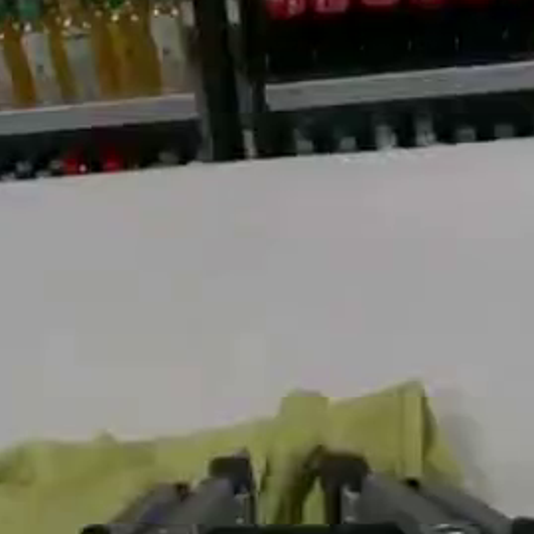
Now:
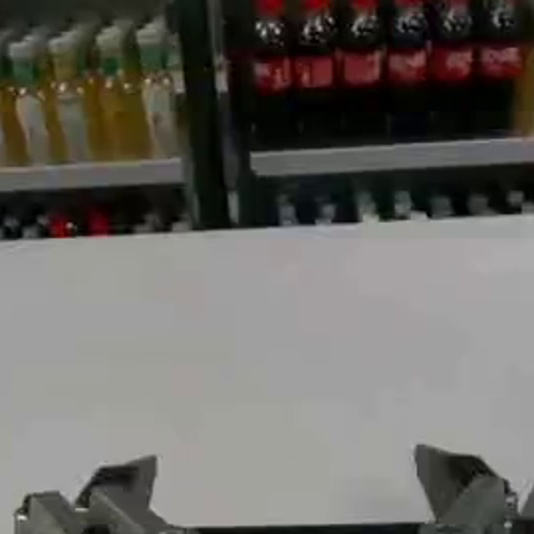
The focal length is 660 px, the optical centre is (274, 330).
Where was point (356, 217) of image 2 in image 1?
[376, 149]
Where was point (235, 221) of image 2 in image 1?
[250, 158]
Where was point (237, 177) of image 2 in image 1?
[252, 112]
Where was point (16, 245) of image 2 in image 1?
[26, 187]
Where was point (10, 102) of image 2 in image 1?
[16, 40]
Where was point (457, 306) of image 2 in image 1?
[483, 238]
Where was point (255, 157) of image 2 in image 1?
[269, 90]
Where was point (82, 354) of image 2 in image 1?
[95, 297]
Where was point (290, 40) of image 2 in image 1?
out of view
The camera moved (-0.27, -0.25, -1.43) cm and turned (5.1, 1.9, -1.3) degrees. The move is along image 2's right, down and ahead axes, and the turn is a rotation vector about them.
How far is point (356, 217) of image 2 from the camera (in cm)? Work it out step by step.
Same point in image 1: (376, 149)
Lens distortion: small
With the camera's turn undone = (376, 149) rotated by (-5.1, -1.9, 1.3) degrees = (355, 214)
Parallax in y = 214 - 217 = -3 px, too small to triangulate
Estimated depth ≈ 121.6 cm
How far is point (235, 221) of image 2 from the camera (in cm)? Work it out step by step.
Same point in image 1: (250, 158)
Lens distortion: small
With the camera's turn undone = (250, 158) rotated by (-5.1, -1.9, 1.3) degrees = (232, 219)
Parallax in x = 232 - 235 = -3 px, too small to triangulate
Estimated depth ≈ 106.3 cm
